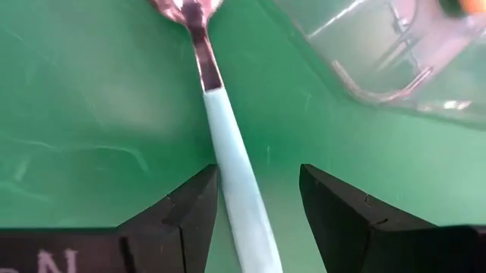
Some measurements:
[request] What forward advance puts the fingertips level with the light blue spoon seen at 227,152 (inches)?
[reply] 0.3 in
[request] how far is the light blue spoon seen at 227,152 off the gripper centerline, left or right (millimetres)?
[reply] left: 17 mm
